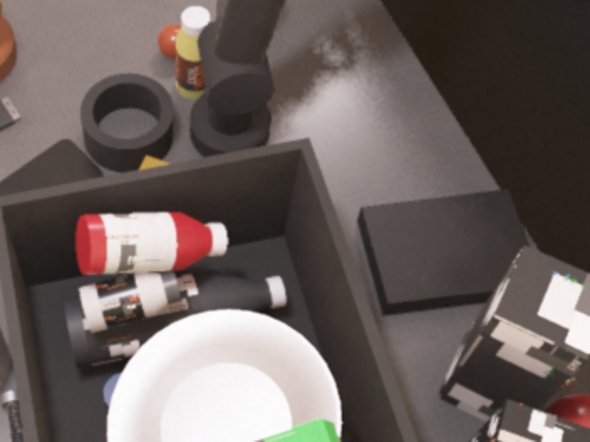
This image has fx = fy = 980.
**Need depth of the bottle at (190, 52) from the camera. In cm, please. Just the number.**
106.2

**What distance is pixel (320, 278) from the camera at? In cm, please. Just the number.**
93.4

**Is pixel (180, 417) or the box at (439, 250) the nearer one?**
pixel (180, 417)

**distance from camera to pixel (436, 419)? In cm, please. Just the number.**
97.3

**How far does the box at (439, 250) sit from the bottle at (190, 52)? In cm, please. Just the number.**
33.8

